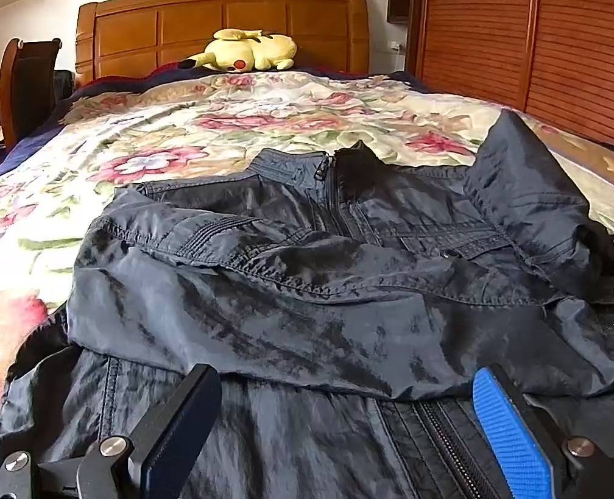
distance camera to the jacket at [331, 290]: 273 millimeters
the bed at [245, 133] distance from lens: 773 millimeters
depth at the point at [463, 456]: 151 millimeters
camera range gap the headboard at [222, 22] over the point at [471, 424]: 1410 millimeters
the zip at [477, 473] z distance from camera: 141 millimeters
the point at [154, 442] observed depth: 70 millimeters
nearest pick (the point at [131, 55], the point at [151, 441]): the point at [151, 441]
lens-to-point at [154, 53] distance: 1541 millimeters
